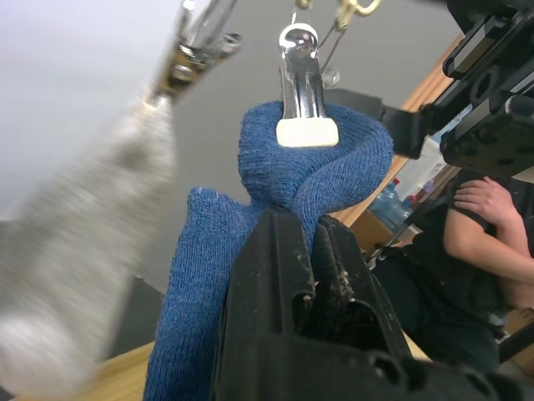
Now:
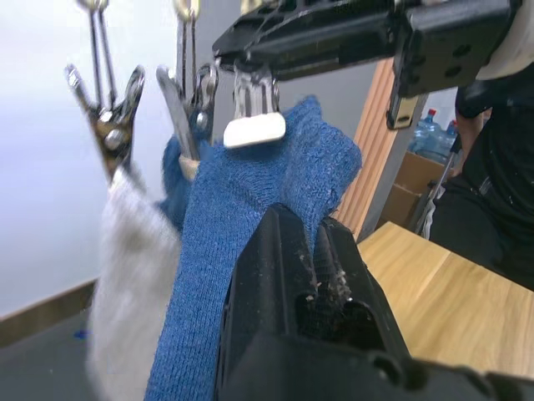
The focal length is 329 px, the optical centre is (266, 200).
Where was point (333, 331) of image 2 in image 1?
on the gripper
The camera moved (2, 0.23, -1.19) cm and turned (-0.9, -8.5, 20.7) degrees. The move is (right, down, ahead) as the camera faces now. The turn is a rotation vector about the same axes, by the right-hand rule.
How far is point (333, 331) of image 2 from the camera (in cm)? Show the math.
Same point in image 1: it moves with the camera, so can't triangulate
Estimated depth: about 6.5 cm
